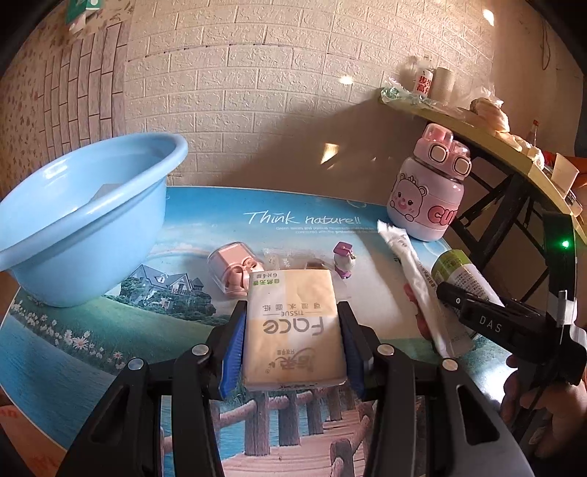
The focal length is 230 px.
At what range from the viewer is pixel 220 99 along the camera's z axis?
575mm

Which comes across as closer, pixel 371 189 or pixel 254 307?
pixel 254 307

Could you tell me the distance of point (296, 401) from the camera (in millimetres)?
118

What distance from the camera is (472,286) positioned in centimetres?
16.3

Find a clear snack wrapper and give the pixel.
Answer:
(275, 259)

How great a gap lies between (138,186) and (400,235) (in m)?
0.280

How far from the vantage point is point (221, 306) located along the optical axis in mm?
165

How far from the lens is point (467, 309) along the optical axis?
13.0 centimetres

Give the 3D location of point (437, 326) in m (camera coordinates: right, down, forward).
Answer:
(0.129, 0.069, 0.163)

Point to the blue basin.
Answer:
(77, 220)

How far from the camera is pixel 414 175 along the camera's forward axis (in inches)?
9.99

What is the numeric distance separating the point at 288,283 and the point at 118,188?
110 millimetres

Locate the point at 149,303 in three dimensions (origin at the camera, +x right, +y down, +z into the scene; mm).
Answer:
(-116, 44, 152)

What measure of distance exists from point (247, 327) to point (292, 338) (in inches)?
0.85

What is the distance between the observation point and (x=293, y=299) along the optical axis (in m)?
0.109

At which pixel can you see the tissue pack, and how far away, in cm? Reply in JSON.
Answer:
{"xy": [294, 330], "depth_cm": 9.8}

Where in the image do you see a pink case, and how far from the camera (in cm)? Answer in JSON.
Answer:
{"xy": [235, 270], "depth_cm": 16.4}

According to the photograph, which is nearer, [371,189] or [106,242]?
[106,242]

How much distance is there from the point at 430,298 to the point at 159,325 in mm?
239

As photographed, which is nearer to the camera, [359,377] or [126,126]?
[359,377]

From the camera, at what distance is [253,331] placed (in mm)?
97
